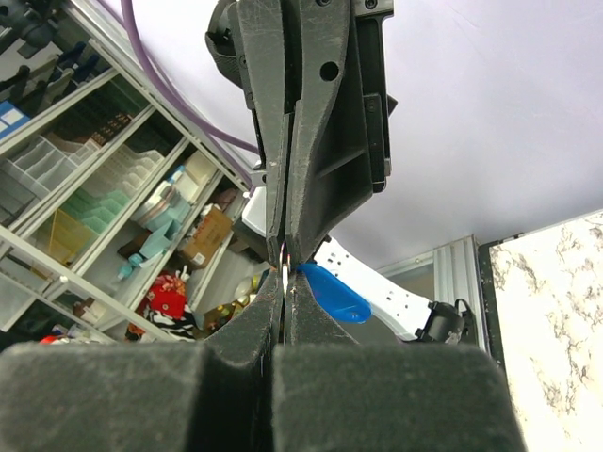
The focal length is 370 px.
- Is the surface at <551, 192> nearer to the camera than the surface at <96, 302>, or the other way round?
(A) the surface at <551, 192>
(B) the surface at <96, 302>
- (A)
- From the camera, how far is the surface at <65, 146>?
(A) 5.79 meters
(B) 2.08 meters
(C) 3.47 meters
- (B)
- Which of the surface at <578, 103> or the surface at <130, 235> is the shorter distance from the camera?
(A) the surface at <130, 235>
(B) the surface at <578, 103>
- (B)
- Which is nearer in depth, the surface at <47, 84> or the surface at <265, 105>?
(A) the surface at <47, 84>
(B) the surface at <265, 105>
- (B)
